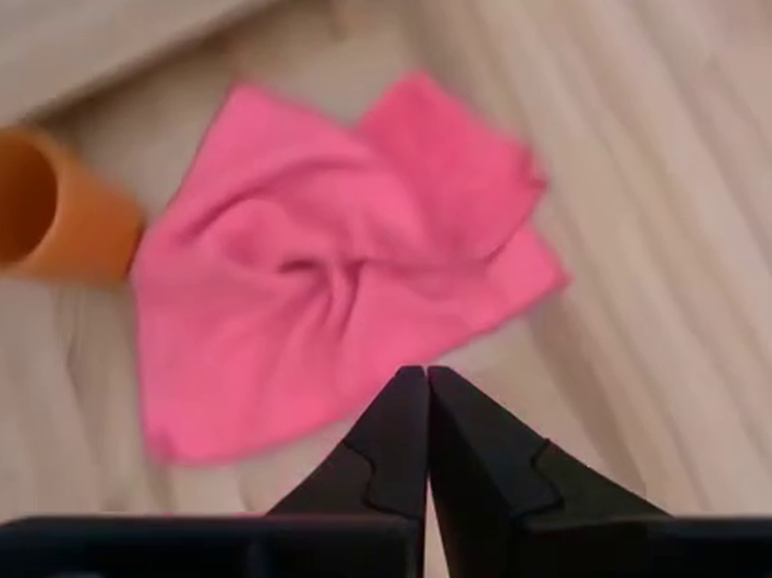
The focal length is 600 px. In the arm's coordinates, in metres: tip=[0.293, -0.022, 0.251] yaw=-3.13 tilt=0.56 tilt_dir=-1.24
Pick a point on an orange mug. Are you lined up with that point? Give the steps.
Orange mug: at (24, 215)
Going straight down, the gripper lands at: (476, 389)
Error right in the image ≈ -0.288 m
Error up in the image ≈ 0.111 m
Image right, in the arm's axes = (cos(yaw), sin(yaw)) = (cos(-3.13), sin(-3.13)) = (-1.000, -0.012)
Image up, in the arm's axes = (-sin(yaw), cos(yaw)) = (0.012, -1.000)
Move = error right × image right + error up × image up = -0.288 × (-1.000, -0.012) + 0.111 × (0.012, -1.000) = (0.289, -0.108) m
Target = tip + move = (0.293, -0.022) + (0.289, -0.108) = (0.582, -0.130) m
Length of the move = √(0.289² + (-0.108)²) = 0.309 m
Lined up (within 0.02 m)? 0.309 ≥ 0.02, so no
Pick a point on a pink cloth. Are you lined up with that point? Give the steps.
Pink cloth: at (340, 252)
Going straight down, the gripper lands at: (476, 389)
Error right in the image ≈ -0.079 m
Error up in the image ≈ 0.083 m
Image right, in the arm's axes = (cos(yaw), sin(yaw)) = (cos(-3.13), sin(-3.13)) = (-1.000, -0.012)
Image up, in the arm's axes = (-sin(yaw), cos(yaw)) = (0.012, -1.000)
Move = error right × image right + error up × image up = -0.079 × (-1.000, -0.012) + 0.083 × (0.012, -1.000) = (0.080, -0.082) m
Target = tip + move = (0.293, -0.022) + (0.080, -0.082) = (0.373, -0.104) m
Length of the move = √(0.080² + (-0.082)²) = 0.115 m
Lined up (within 0.02 m)? 0.115 ≥ 0.02, so no
